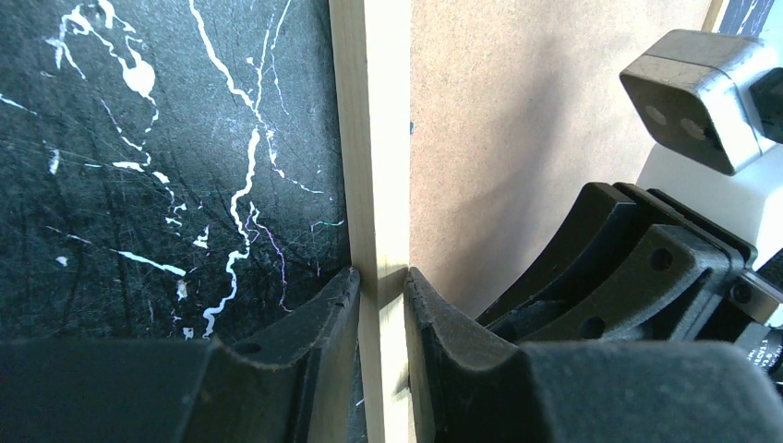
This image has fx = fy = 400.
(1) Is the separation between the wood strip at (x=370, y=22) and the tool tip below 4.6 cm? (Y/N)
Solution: N.
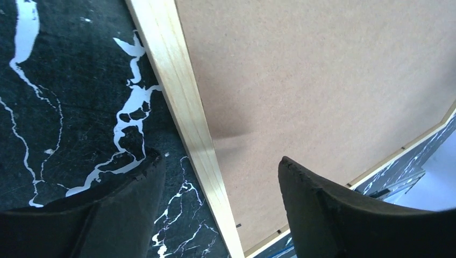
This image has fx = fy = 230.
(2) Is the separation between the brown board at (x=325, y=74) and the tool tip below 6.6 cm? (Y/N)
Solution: N.
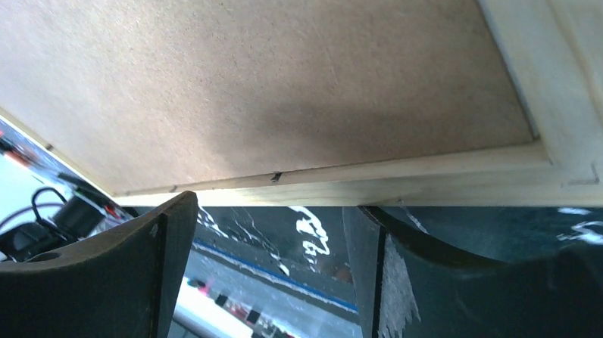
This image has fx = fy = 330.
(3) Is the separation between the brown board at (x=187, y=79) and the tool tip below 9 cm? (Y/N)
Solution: Y.
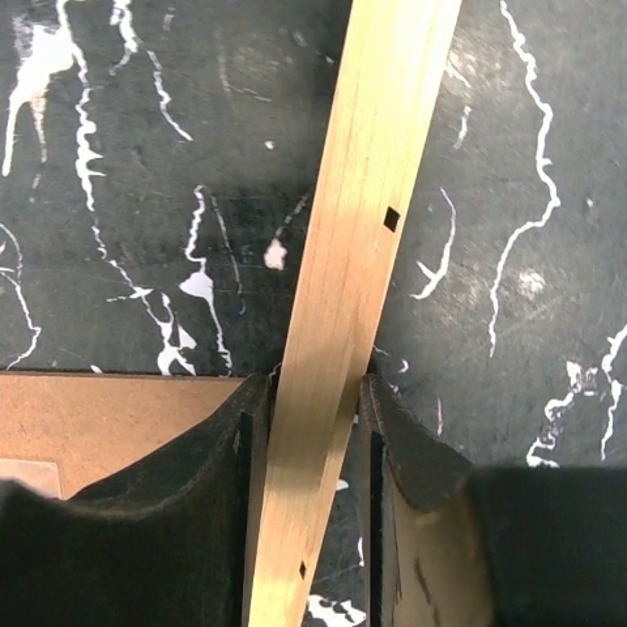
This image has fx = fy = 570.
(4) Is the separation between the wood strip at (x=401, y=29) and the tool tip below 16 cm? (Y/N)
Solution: Y.
